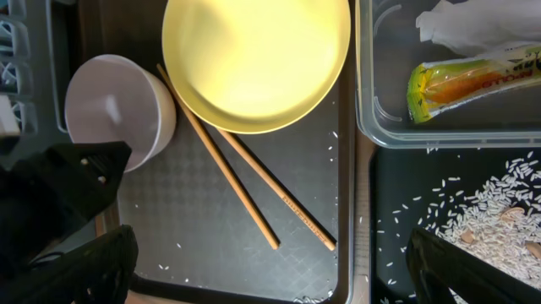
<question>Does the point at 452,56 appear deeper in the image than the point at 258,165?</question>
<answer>Nope</answer>
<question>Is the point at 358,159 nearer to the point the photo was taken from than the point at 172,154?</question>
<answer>Yep</answer>
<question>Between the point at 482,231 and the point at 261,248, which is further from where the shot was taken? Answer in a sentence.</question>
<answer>Looking at the point at 261,248 and the point at 482,231, the one further back is the point at 261,248.</answer>
